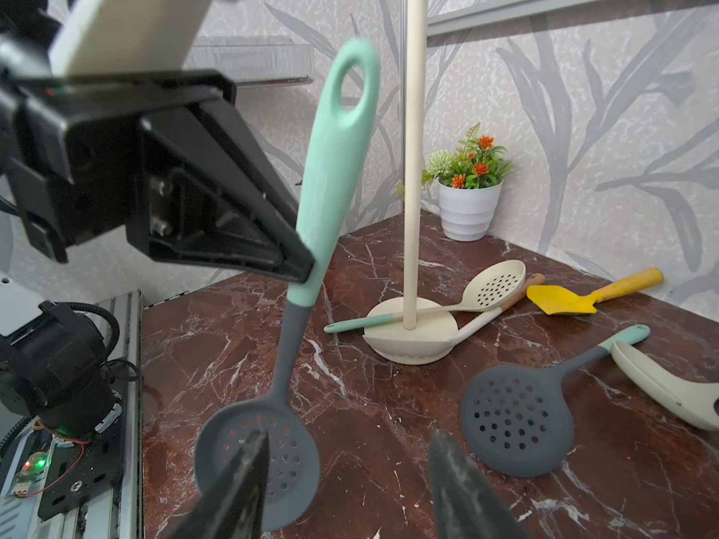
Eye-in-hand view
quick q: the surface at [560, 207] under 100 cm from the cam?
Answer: Yes.
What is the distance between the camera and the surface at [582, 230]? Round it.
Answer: 57 cm.
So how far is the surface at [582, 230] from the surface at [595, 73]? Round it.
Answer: 24 cm.
